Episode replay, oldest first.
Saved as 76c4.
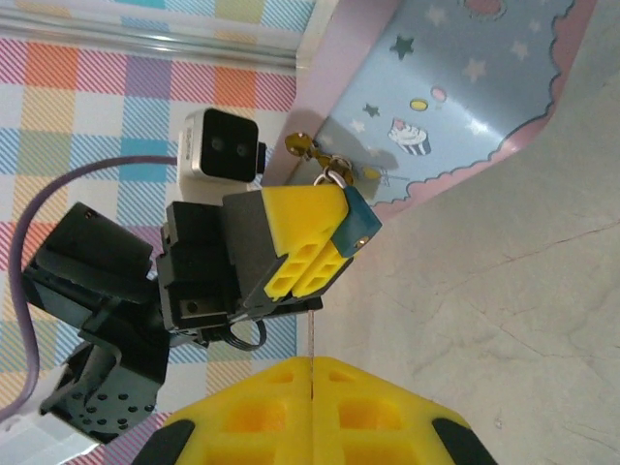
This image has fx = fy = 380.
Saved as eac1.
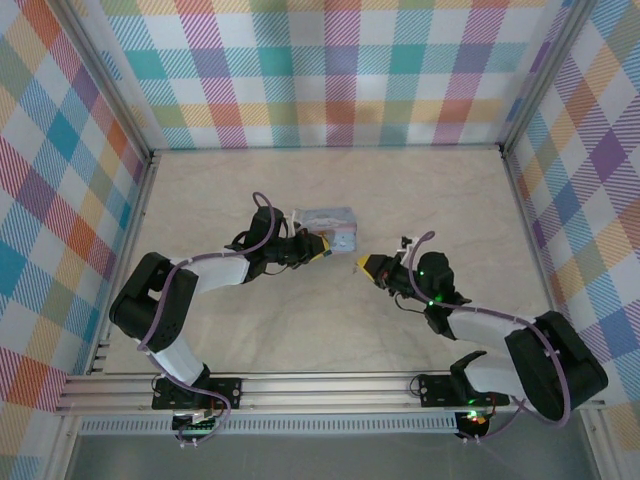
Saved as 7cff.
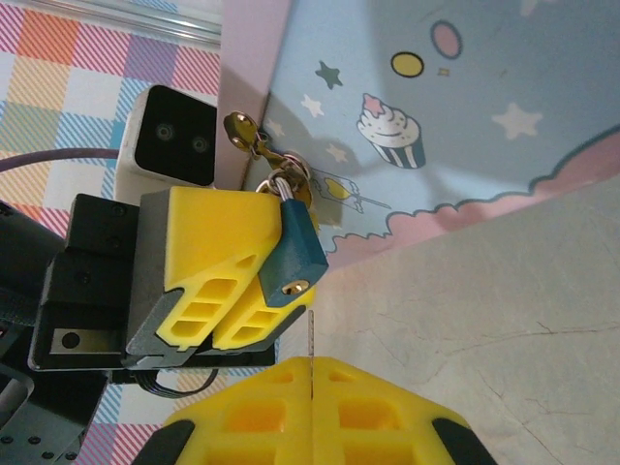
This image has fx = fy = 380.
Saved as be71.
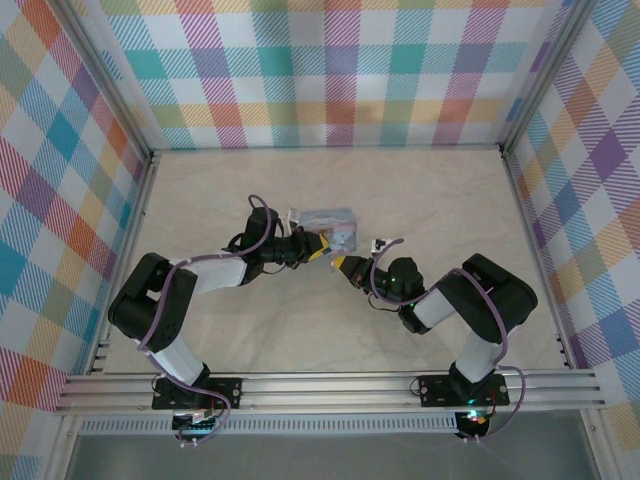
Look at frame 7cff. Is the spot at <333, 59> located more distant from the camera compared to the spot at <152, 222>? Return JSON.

{"value": false}

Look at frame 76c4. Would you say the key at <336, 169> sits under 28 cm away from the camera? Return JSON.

{"value": true}

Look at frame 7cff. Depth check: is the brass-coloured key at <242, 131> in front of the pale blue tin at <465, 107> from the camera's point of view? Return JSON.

{"value": false}

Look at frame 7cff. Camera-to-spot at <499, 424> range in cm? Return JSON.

{"value_cm": 16.3}

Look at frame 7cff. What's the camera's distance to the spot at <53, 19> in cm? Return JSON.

{"value_cm": 68.2}

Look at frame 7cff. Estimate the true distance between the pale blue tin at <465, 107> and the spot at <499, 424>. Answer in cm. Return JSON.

{"value_cm": 15.4}

